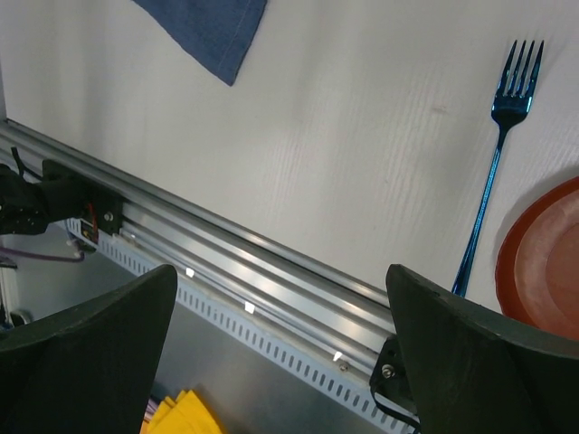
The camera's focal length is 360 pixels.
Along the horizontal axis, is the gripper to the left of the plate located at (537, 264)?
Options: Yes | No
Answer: Yes
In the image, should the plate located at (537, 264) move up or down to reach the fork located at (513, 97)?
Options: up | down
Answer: up
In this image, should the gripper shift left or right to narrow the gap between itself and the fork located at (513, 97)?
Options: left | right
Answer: right
